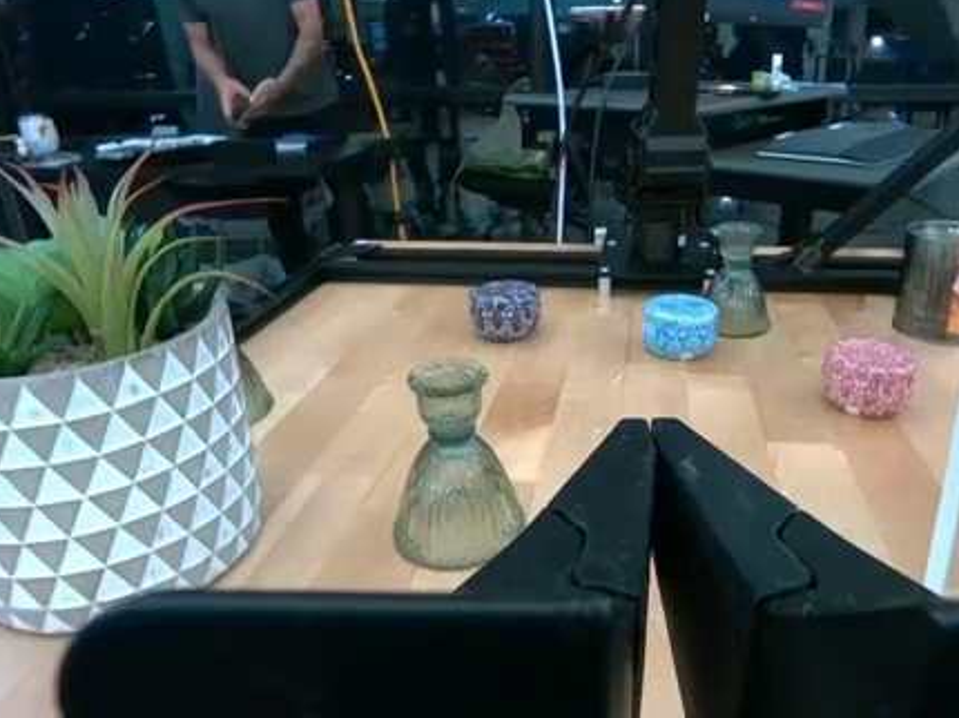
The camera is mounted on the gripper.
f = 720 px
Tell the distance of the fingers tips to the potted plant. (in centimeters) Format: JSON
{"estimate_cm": 27.3}

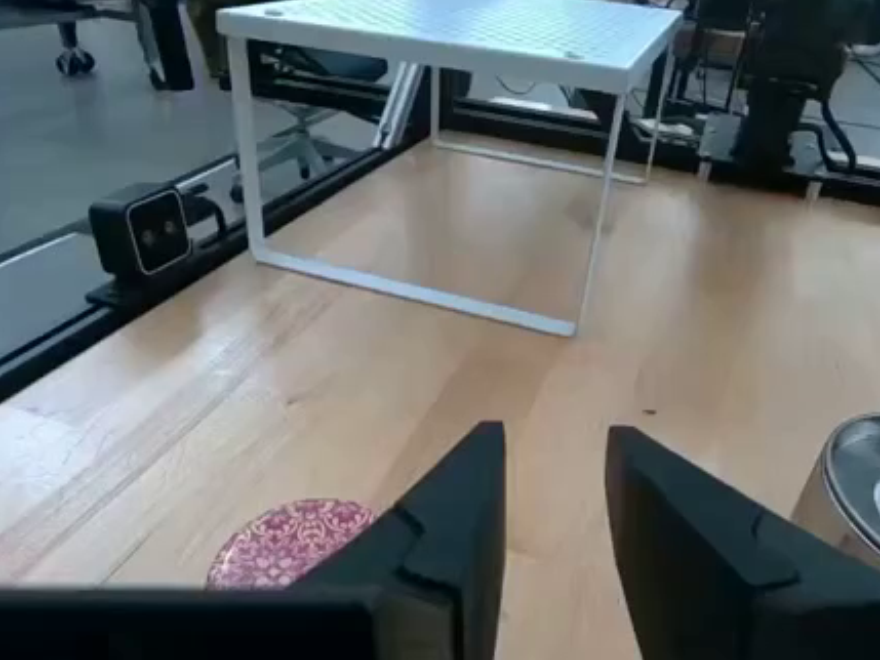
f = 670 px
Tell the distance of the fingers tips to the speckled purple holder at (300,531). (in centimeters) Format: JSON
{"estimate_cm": 13.1}

